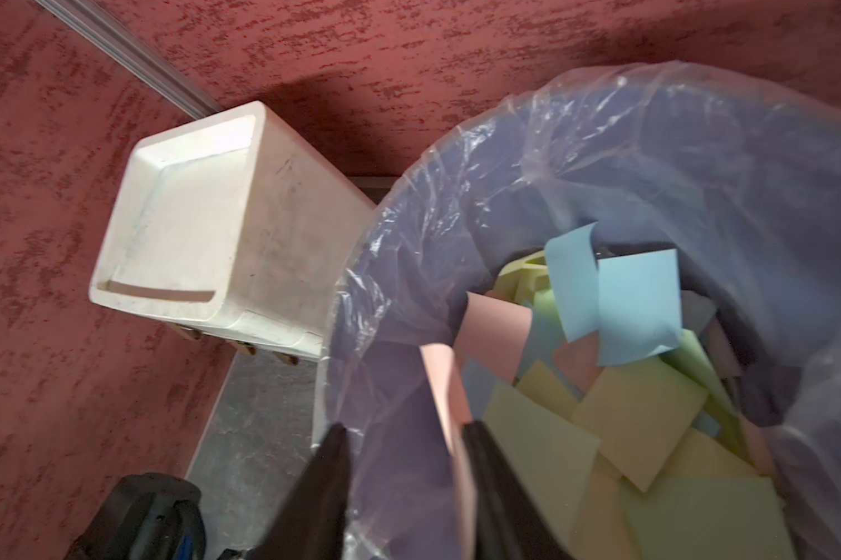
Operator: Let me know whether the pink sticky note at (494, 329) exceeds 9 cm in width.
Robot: No.
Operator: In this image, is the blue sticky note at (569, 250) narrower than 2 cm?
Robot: No.
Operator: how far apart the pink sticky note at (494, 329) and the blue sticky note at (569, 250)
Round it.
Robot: Roughly 7 cm.
